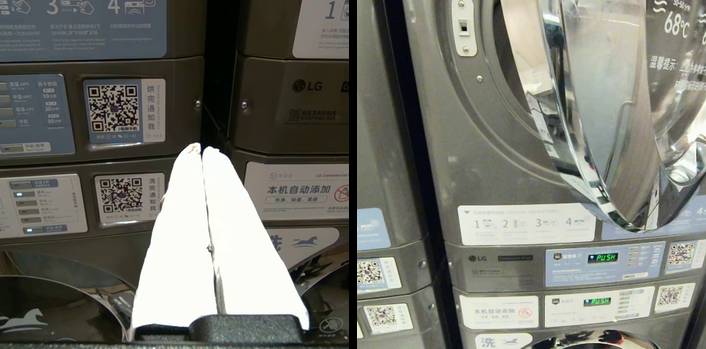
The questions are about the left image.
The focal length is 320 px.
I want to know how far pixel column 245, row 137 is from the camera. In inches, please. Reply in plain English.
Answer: I'd say 18 inches.
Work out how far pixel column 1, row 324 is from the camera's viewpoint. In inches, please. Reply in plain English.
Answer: It's 24 inches away.
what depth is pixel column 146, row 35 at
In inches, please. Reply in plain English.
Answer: The depth is 14 inches.
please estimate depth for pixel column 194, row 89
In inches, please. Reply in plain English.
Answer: Around 17 inches.
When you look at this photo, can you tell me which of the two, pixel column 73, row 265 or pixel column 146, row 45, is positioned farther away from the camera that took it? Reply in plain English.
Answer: Pixel column 73, row 265 is further away.
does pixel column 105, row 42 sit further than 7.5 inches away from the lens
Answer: yes
